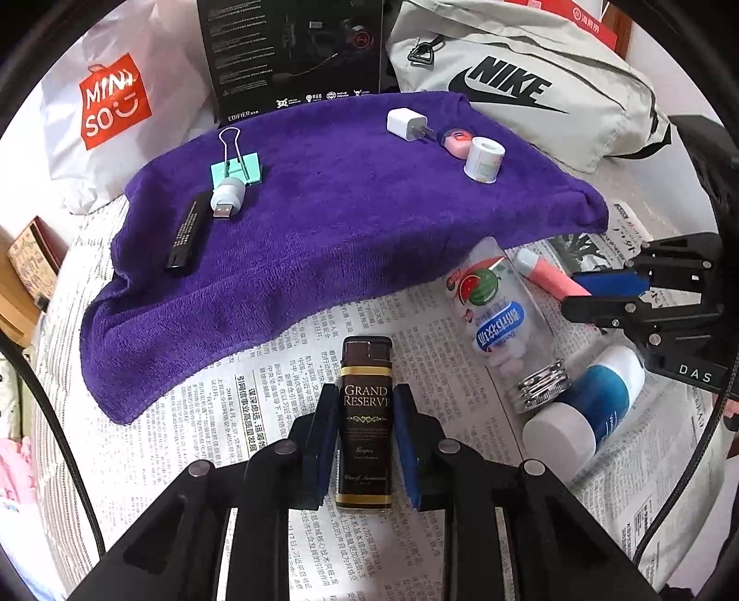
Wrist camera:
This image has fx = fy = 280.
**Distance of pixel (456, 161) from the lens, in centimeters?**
about 21.4cm

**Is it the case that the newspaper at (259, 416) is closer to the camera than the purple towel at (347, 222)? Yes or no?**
yes

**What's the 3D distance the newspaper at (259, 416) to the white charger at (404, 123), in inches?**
about 10.2in

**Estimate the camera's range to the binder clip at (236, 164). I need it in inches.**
about 7.3in

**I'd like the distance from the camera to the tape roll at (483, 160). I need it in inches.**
about 7.3in

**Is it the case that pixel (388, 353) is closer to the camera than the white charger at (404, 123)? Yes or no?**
yes

